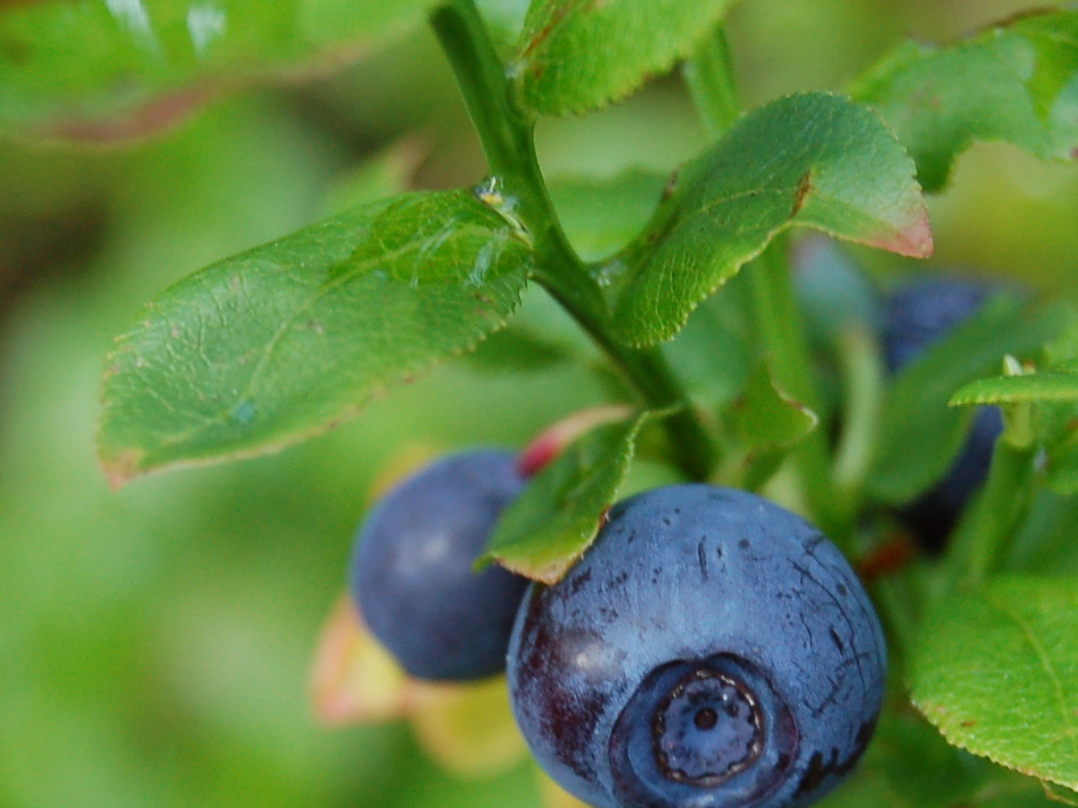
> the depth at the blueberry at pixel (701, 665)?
0.05 meters
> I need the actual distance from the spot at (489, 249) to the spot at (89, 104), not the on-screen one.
0.01 meters
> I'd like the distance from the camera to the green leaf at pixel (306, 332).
0.05 meters
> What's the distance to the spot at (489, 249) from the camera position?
0.05 meters
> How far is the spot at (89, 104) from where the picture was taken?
0.05 meters
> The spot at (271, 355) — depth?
0.05 meters
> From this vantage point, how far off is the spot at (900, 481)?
0.06 meters
